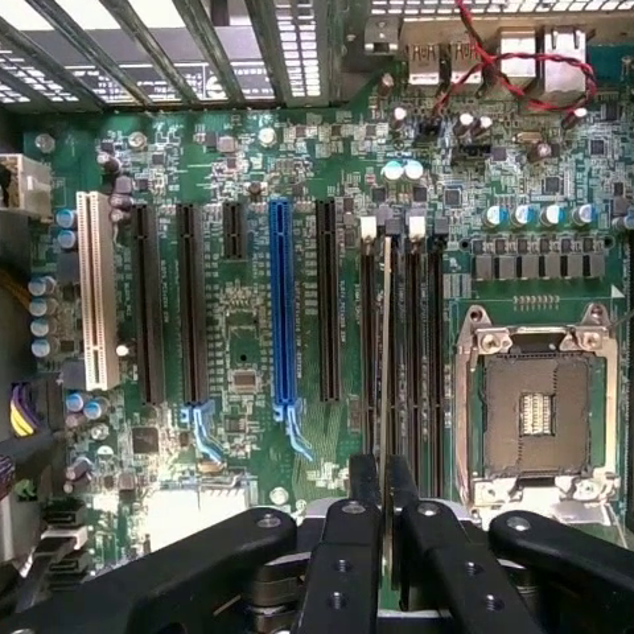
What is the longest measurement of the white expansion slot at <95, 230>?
about 8 cm

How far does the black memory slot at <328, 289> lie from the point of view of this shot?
about 23 cm

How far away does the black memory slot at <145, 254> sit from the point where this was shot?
about 23 cm

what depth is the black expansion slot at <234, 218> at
about 23 cm

